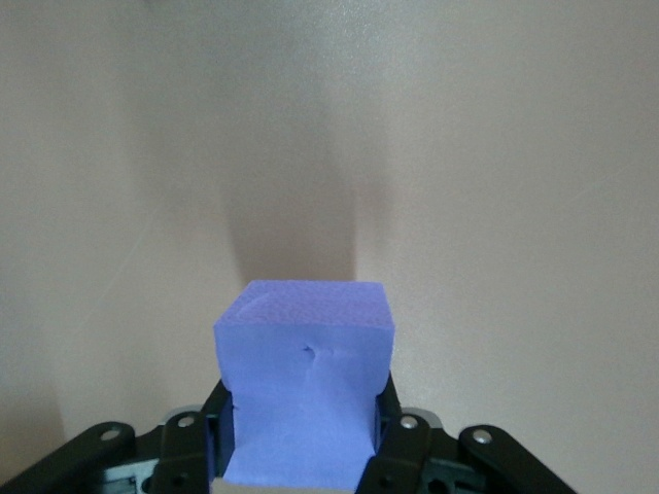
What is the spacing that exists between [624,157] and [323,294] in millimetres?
195

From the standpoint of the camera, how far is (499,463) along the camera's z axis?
96 millimetres

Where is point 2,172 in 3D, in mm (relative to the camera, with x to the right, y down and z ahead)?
(-190, -46, 228)

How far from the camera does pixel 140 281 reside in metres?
0.238

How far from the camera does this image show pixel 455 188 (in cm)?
22.8

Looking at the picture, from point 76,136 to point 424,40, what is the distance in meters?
0.201

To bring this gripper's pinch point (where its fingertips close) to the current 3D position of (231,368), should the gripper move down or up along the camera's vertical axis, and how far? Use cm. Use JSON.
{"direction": "up", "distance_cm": 2.3}

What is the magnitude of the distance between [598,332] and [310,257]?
0.595 ft

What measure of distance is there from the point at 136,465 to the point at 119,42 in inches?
8.44

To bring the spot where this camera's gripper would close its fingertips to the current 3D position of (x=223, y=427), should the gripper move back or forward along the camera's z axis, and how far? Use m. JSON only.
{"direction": "back", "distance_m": 0.037}

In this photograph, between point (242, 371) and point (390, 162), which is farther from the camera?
point (390, 162)

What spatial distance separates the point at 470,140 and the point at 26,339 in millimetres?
292

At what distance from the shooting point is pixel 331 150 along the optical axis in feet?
0.738

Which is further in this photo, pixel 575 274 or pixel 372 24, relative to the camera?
pixel 575 274

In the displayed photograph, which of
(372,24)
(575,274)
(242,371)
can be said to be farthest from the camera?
(575,274)

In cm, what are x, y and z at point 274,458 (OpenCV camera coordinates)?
(-2.0, 7.1, 13.6)

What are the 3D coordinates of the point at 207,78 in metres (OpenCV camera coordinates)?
(-0.069, -0.095, 0.219)

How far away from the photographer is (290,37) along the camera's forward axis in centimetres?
21.5

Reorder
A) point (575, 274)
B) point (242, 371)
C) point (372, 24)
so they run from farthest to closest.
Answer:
point (575, 274)
point (372, 24)
point (242, 371)

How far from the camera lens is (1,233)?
23.3 centimetres

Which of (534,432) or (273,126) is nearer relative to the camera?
(273,126)

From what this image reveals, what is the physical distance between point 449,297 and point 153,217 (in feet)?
0.592

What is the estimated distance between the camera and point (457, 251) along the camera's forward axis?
234 mm

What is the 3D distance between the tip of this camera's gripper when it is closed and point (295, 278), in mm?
87

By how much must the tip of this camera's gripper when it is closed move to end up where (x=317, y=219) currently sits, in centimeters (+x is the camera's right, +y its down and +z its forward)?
(0.2, -8.1, 6.7)

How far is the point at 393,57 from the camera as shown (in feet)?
0.711

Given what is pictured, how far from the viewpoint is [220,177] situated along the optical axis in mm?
228
